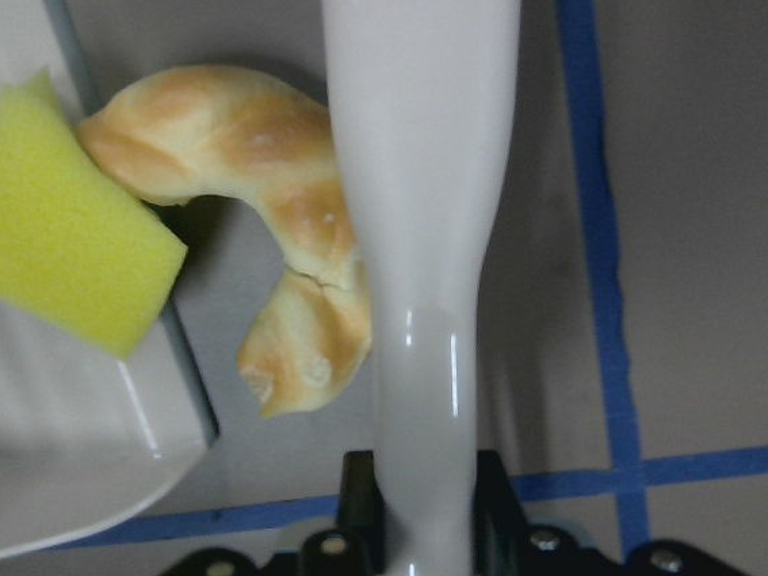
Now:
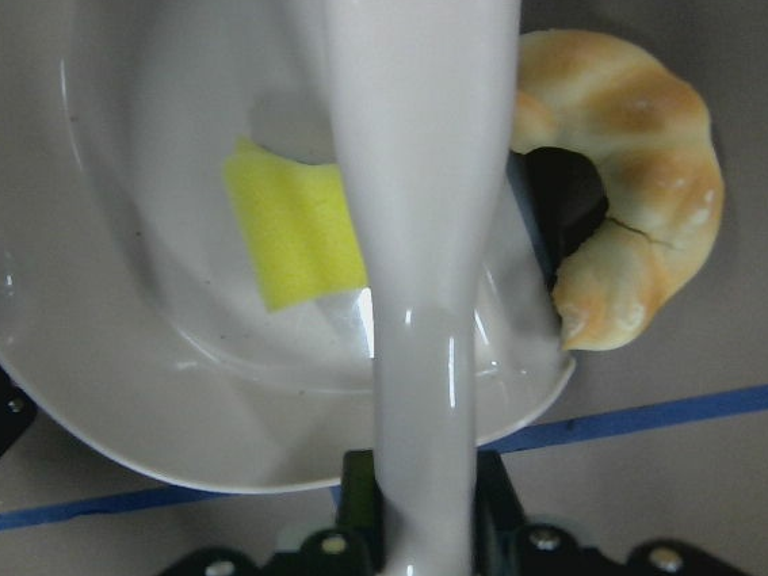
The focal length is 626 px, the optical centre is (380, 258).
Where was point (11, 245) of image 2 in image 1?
out of view
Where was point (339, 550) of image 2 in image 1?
on the gripper
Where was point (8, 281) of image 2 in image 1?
out of view
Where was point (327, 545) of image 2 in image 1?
on the gripper
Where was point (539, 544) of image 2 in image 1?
on the gripper
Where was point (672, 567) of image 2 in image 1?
on the gripper
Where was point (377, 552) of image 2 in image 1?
on the gripper
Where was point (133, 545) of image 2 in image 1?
out of view
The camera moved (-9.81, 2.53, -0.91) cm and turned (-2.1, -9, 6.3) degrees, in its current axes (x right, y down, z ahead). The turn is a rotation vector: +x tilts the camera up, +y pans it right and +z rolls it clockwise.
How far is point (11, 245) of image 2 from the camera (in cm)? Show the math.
In image 1: out of view, so can't triangulate
Depth by eye ~ 20.6 cm
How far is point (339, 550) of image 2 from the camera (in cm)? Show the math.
In image 1: it moves with the camera, so can't triangulate
Depth by eye ~ 11.0 cm
